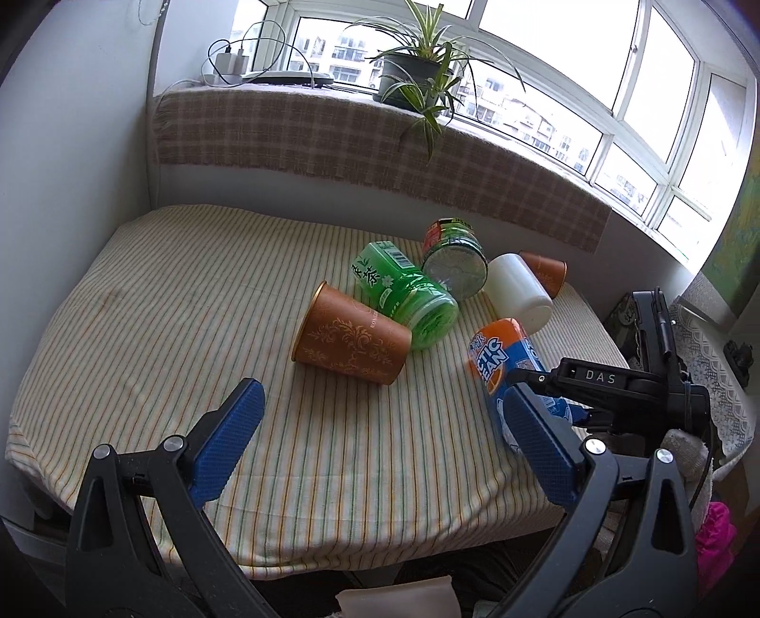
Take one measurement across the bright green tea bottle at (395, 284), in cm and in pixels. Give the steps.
True size: about 12.6 cm
Edges: (363, 250), (444, 335)
Size in the image = sqrt((444 - 363)^2 + (335 - 250)^2) = 117 px
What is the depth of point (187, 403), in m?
0.19
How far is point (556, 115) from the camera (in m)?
0.99
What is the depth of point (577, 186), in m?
0.46
